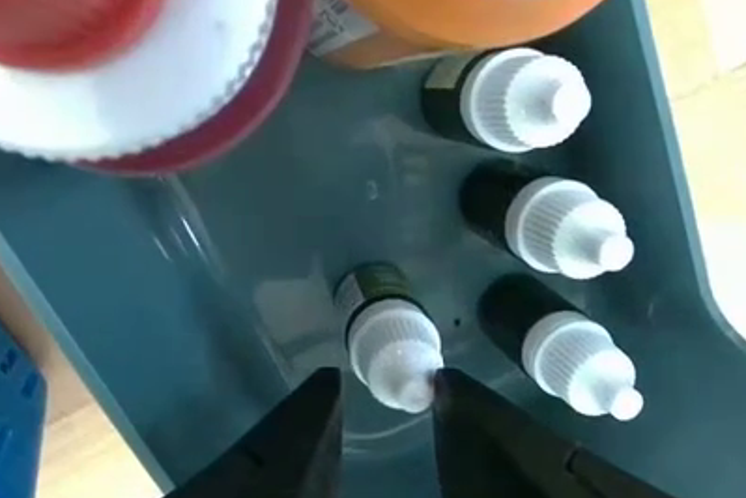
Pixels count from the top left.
Q: which direction in depth does the small dark bottle at pixel 376,298 travel to get to the red-lidded jar at pixel 81,40: farther from the camera or closer to it? Format: JSON
A: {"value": "closer"}
Q: The small dark bottle at pixel 376,298 stays put; if you carried the grey tray at pixel 670,386 there, would you move it right or left across the image? Format: JSON
A: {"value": "left"}
Q: Keeping the red-lidded jar at pixel 81,40 where it is, which way must the small dark bottle at pixel 376,298 be moved to reach it, right or left? Format: JSON
A: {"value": "left"}
Q: If the robot picked up the red-lidded jar at pixel 81,40 and carried it over to the grey tray at pixel 670,386, would it move up or down in the image? Format: JSON
A: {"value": "down"}
Q: Does the small dark bottle at pixel 376,298 need to move down or up in the image so that it reaches the red-lidded jar at pixel 81,40? Format: JSON
A: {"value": "up"}
